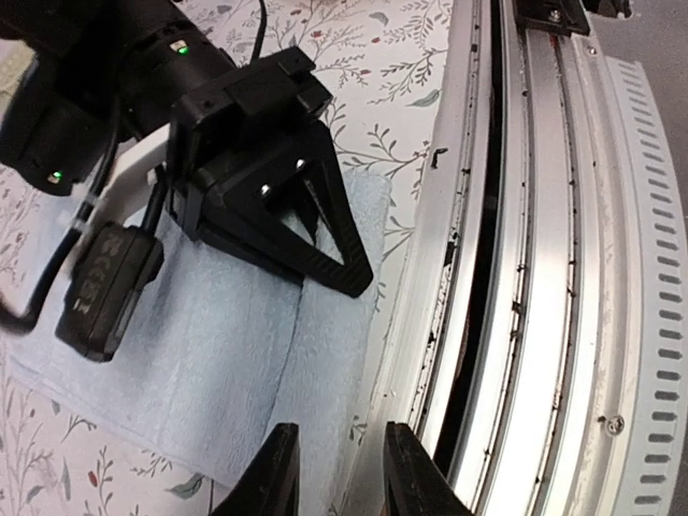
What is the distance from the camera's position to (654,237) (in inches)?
6.32

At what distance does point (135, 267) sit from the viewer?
0.118 metres

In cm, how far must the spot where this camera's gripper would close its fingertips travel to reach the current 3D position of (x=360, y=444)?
7.5

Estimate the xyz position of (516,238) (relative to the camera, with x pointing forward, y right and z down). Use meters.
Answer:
(0.182, 0.095, -0.008)

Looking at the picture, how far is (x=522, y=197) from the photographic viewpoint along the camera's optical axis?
0.190 m

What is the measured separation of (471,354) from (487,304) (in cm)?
2.8

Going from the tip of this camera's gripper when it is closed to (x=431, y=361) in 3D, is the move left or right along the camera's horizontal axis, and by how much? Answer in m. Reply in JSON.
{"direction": "right", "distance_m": 0.046}

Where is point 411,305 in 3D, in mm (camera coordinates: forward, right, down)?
(182, 36, 27)

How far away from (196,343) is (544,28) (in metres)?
0.356

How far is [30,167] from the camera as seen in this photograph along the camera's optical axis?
0.148 m

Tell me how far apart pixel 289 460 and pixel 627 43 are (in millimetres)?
389

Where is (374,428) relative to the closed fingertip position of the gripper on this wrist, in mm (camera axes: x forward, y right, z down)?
(66, 16, 31)

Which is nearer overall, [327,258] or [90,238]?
[90,238]

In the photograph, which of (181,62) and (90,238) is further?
(181,62)

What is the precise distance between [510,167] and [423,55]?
0.120 metres

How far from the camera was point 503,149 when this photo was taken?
8.25 inches

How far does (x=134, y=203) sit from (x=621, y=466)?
26.1cm

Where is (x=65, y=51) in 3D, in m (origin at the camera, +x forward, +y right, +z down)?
(0.116, -0.125, -0.092)

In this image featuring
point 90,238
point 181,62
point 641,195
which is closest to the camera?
point 90,238

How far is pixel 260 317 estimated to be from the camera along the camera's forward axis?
7.45 inches

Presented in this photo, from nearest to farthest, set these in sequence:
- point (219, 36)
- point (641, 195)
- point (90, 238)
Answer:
point (90, 238) → point (641, 195) → point (219, 36)

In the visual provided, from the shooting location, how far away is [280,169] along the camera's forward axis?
14.6 cm

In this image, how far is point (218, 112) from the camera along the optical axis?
0.114 meters

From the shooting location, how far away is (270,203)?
0.182 meters

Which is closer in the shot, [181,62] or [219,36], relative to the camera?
[181,62]

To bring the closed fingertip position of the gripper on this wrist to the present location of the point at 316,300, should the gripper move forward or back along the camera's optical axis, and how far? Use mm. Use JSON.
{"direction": "forward", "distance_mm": 69}

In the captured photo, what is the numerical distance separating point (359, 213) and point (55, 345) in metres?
0.243
